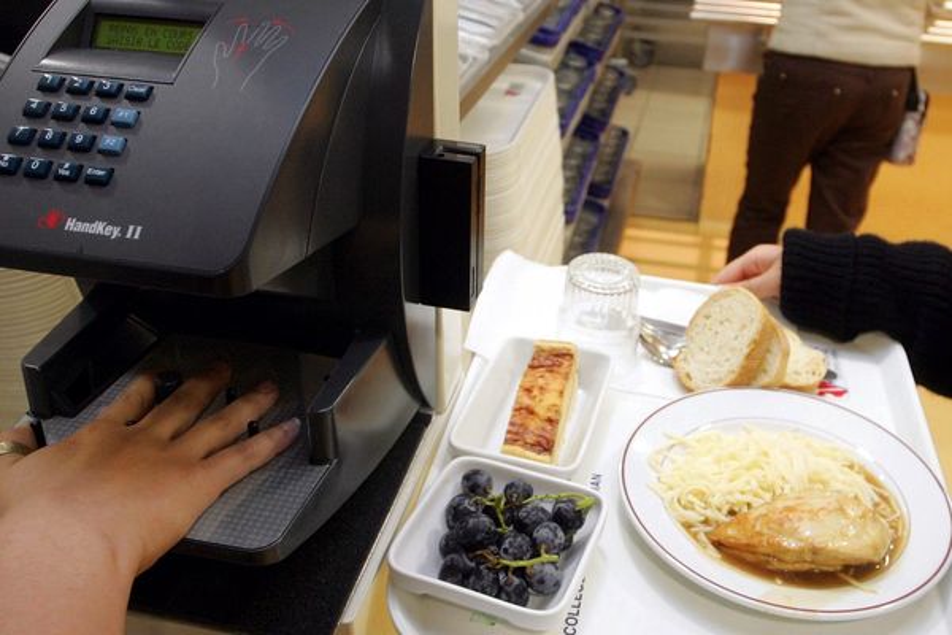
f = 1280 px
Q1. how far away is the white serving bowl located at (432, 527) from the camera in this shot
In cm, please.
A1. 87.3

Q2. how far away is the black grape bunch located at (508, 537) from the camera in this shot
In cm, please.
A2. 83.4

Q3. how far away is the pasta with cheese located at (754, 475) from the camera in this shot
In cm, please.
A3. 93.9

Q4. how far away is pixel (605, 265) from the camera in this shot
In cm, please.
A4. 118.6

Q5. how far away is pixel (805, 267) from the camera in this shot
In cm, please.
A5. 113.9

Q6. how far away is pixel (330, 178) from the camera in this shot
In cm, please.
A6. 77.9

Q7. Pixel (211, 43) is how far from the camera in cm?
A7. 77.0

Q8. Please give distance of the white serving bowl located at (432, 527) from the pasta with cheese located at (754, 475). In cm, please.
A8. 24.4

